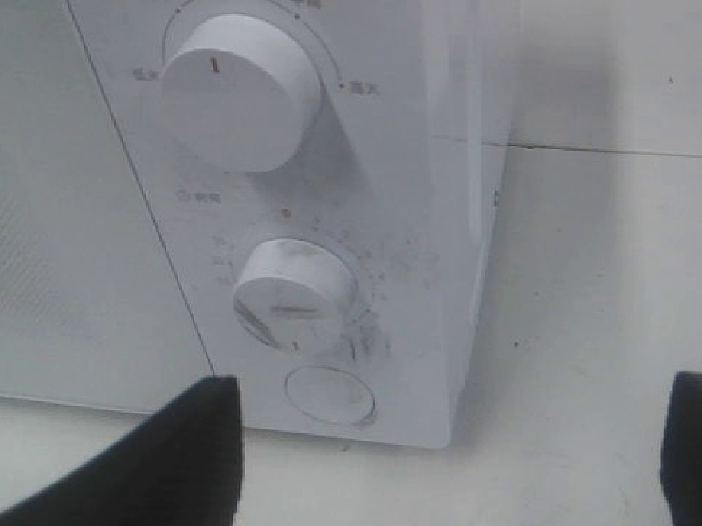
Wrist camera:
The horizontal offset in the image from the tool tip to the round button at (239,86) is 5.0 cm to the left.
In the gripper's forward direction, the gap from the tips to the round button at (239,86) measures 7.6 cm.
